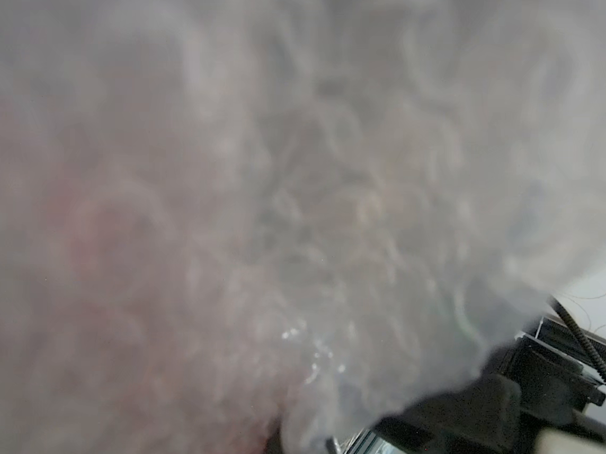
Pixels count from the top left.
Query: Is it the case that pixel column 508, row 388 is closer to the camera than pixel column 576, row 308? Reply YES or NO.
Result: YES
Query: Is it the case that pixel column 404, row 441 is closer to the camera than pixel column 517, row 400? Reply YES or NO.
Result: NO
